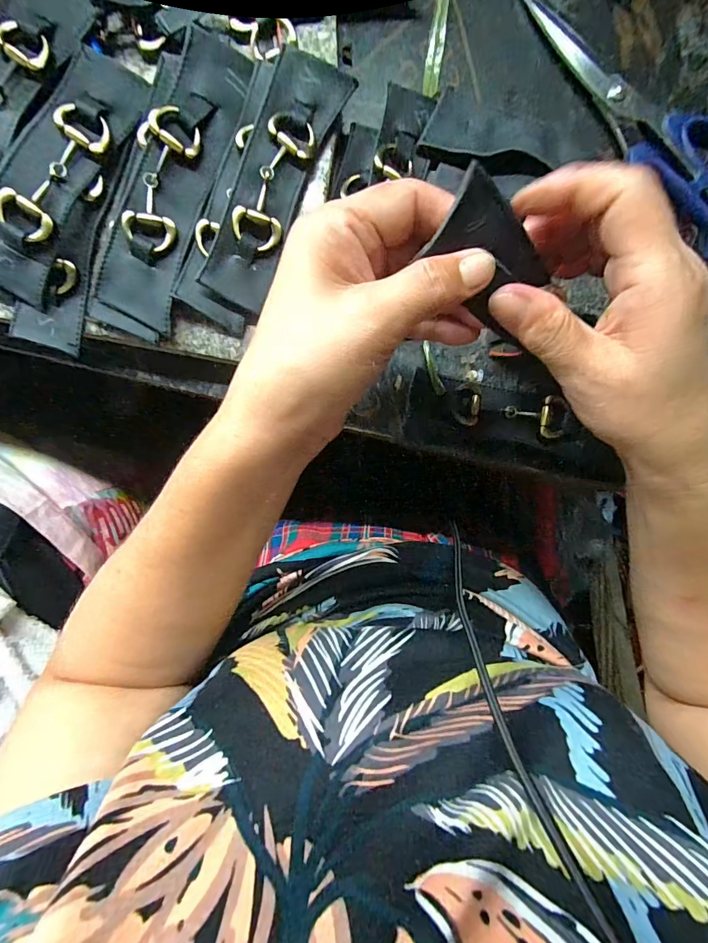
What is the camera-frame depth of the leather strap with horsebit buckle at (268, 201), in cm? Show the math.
Edge pixels: (320, 59), (217, 302)
Physical span across the line of sight ≈ 14.1 cm
Span in the image = √((320 - 217)² + (302 - 59)²) = 264 px
Focal length ≈ 410 px
Depth = focal length · physical span / span in the image = 410 · 14.1 / 264 = 21.9 cm
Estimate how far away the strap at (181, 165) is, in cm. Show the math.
Edge pixels: (217, 34), (121, 331)
Physical span across the line of sight ≈ 16.4 cm
Span in the image = √((217 - 121)² + (331 - 34)²) = 312 px
Depth = focal length · physical span / span in the image = 410 · 16.4 / 312 = 21.6 cm
